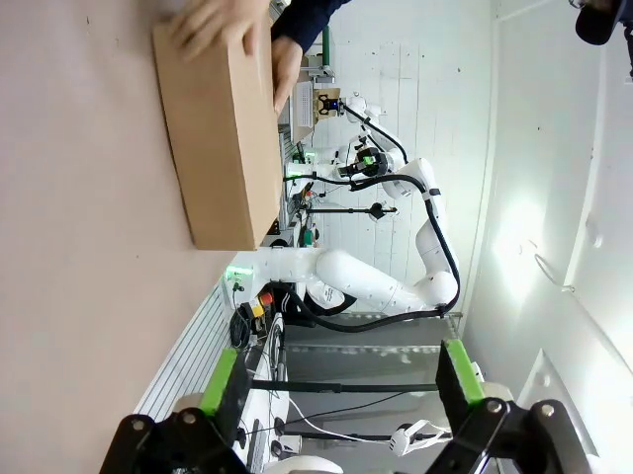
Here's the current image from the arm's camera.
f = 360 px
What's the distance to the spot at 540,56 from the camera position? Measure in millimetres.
2316 millimetres
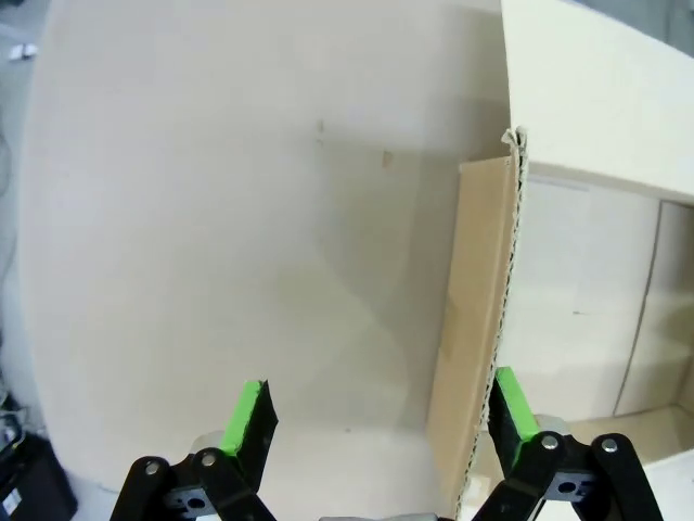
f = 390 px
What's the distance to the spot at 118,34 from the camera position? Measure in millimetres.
276 millimetres
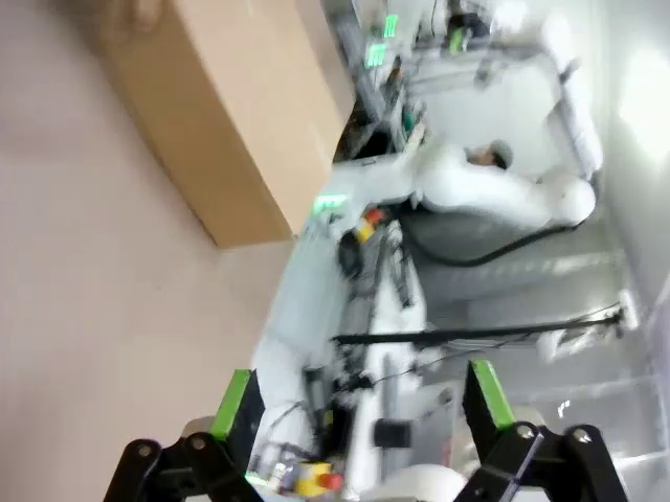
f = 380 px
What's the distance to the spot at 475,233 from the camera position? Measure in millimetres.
3903 millimetres
